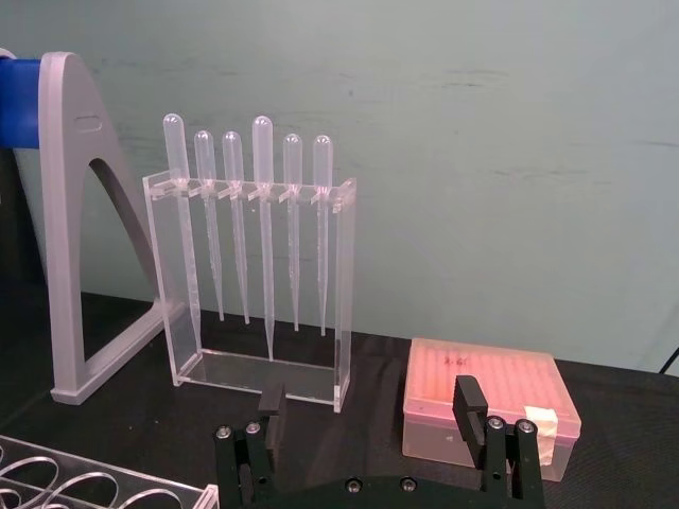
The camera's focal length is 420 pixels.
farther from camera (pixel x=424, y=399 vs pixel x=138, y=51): pixel x=138, y=51
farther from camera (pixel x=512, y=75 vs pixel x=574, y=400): pixel x=512, y=75
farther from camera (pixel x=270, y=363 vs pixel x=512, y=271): pixel x=512, y=271
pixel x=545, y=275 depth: 71 cm
